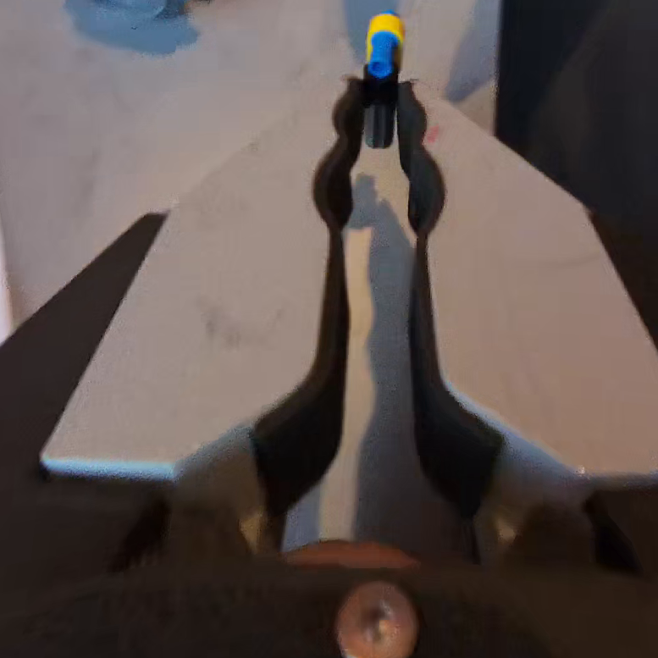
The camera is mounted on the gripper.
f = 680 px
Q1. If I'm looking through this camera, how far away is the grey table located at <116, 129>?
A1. 0.184 m

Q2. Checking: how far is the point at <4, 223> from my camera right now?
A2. 0.179 m

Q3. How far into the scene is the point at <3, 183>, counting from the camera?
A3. 0.180 m

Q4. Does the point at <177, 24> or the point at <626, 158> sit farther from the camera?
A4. The point at <626, 158>

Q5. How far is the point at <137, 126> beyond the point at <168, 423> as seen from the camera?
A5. 0.110 m

